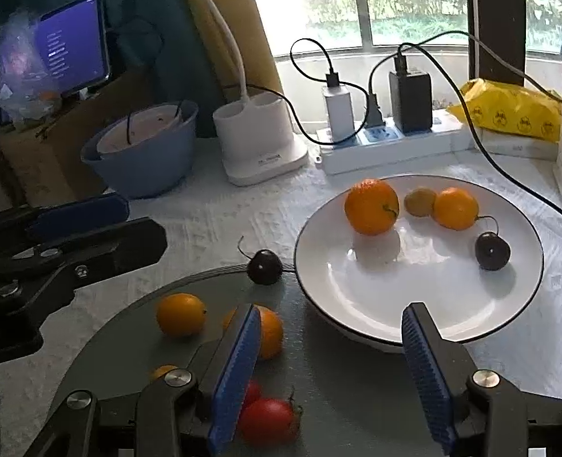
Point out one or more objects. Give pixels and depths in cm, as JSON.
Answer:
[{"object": "dark cherry", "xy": [492, 251], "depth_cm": 21.0}, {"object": "small brownish fruit", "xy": [419, 202], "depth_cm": 27.6}, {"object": "white plate", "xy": [451, 302], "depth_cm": 21.0}]

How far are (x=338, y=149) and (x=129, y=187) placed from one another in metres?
0.26

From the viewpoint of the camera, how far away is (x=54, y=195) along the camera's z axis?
1.462 feet

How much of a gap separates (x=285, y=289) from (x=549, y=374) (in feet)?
0.65

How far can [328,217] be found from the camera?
0.930ft

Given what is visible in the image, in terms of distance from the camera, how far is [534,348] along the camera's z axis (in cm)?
16.9

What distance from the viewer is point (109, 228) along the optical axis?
126mm

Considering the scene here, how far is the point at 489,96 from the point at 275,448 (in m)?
0.38

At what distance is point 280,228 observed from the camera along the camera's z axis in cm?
33.0

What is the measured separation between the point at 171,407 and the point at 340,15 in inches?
75.53

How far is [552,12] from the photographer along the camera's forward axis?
1160mm

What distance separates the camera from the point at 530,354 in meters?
0.17

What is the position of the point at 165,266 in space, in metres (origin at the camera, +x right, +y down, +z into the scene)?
(-0.112, 0.036, 0.324)

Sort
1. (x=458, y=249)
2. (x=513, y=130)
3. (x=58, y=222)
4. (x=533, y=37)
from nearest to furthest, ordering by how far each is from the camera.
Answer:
(x=58, y=222), (x=458, y=249), (x=513, y=130), (x=533, y=37)

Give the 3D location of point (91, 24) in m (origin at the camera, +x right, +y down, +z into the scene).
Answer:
(-0.333, -0.332, 0.459)

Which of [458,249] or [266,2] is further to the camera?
[266,2]

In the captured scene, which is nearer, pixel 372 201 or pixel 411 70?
pixel 372 201

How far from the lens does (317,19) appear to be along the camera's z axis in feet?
5.34
